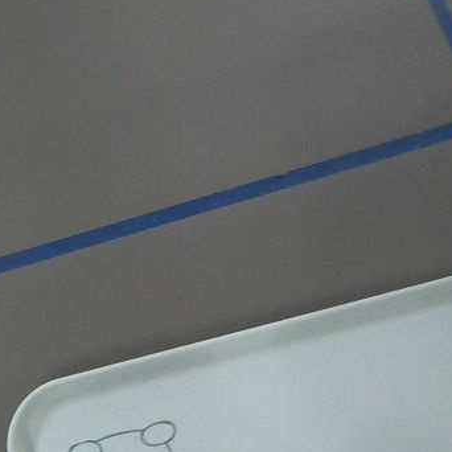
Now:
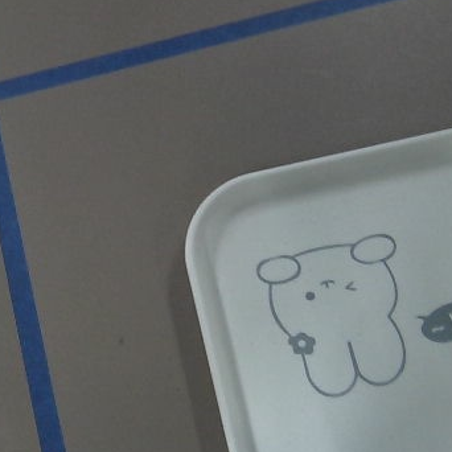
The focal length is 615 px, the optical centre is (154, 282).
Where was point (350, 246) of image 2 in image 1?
[141, 431]
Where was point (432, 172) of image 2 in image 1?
[207, 367]
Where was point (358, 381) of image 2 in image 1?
out of view
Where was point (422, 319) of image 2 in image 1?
out of view
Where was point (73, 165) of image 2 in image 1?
out of view
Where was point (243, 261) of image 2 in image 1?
[59, 445]
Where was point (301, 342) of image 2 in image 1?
out of view
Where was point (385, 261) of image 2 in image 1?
[167, 443]
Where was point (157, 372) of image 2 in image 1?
out of view
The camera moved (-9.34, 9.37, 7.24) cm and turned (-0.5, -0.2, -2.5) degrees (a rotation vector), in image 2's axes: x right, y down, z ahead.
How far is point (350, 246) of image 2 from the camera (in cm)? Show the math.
Same point in image 1: (141, 431)
Lens distortion: small
Corrected for the turn = (141, 431) rotated by (0.5, 0.2, 2.5) degrees = (137, 425)
Parallax in x = 137 - 350 = -213 px
Pixels from centre = 137 - 154 = -17 px
Depth = (focal length * move right - pixels from centre * move ahead) / parallax = (615 * (-9.34) - (-17) * 7.24) / (-213) = (-5744.1 - (-123.08)) / (-213) = -5621.02 / (-213) = 26.4 cm
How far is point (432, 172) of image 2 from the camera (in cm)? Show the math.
Same point in image 1: (207, 367)
Lens distortion: small
Corrected for the turn = (207, 367) rotated by (0.5, 0.2, 2.5) degrees = (205, 364)
Parallax in x = 205 - 432 = -227 px
Pixels from centre = 205 - 154 = 51 px
Depth = (focal length * move right - pixels from centre * move ahead) / parallax = (615 * (-9.34) - 51 * 7.24) / (-227) = (-5744.1 - 369.24) / (-227) = -6113.34 / (-227) = 26.9 cm
